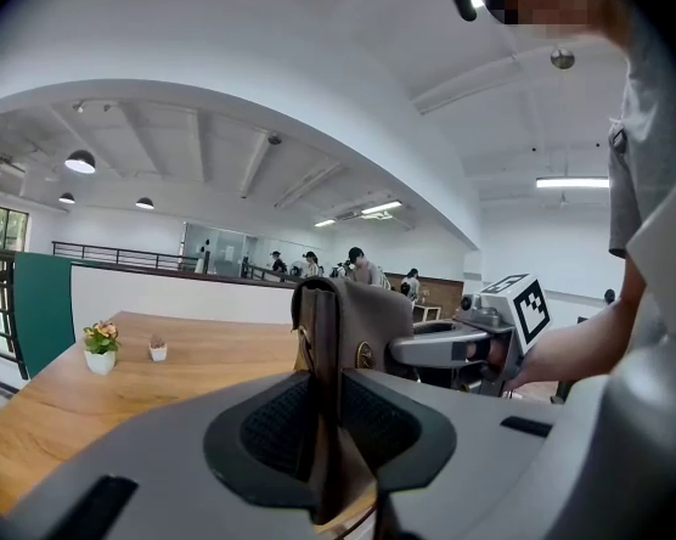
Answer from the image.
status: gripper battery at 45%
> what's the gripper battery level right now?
45%
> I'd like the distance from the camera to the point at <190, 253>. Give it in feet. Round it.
15 ft
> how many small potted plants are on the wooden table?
two
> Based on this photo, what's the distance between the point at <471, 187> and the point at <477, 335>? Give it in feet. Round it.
14 ft
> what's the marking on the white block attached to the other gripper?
It has a black and white square fiducial-style pattern on it.
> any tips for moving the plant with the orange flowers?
grip the white pot gently, keep it upright
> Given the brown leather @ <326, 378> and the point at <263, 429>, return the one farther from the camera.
the brown leather @ <326, 378>
